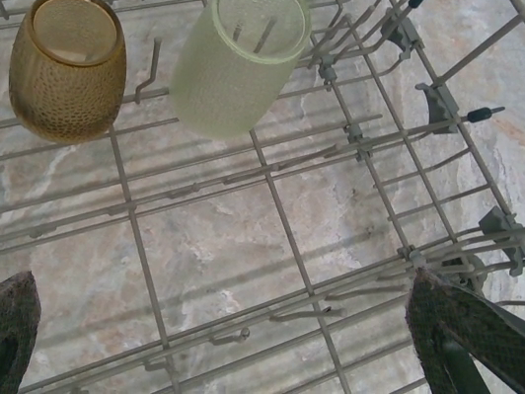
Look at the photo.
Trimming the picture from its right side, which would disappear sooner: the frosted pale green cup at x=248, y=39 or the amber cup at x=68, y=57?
The frosted pale green cup.
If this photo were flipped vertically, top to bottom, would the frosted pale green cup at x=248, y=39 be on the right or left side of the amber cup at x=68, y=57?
Right.
